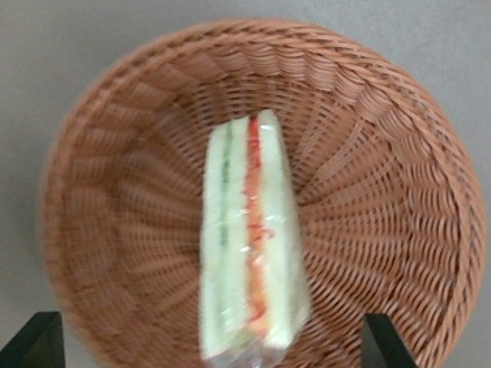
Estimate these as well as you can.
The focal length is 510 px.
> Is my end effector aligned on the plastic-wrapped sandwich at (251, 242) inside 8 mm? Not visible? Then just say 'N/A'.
no
